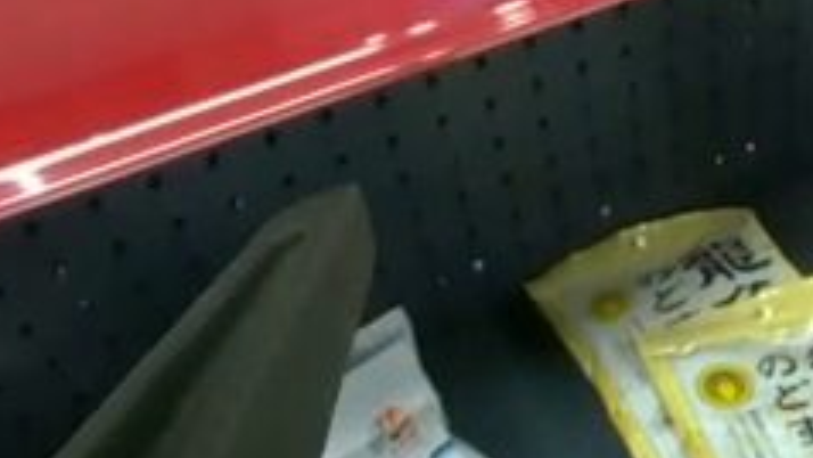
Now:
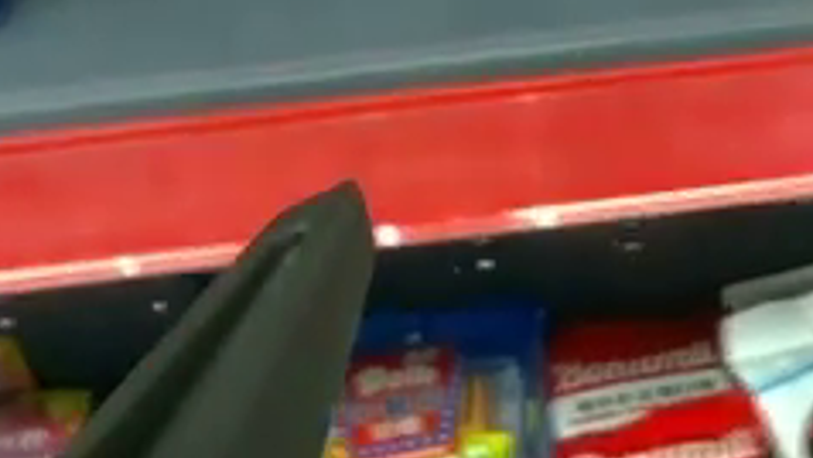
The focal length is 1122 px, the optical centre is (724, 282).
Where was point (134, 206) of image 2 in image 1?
out of view
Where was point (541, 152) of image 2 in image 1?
out of view
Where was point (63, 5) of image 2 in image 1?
out of view
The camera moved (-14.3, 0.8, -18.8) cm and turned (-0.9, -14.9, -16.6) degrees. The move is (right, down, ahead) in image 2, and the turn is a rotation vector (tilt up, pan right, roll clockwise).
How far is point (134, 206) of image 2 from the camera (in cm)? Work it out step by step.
Same point in image 1: out of view, so can't triangulate
Depth ≈ 29.4 cm
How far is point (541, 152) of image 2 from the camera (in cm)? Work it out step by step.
Same point in image 1: out of view, so can't triangulate
Depth ≈ 30.1 cm
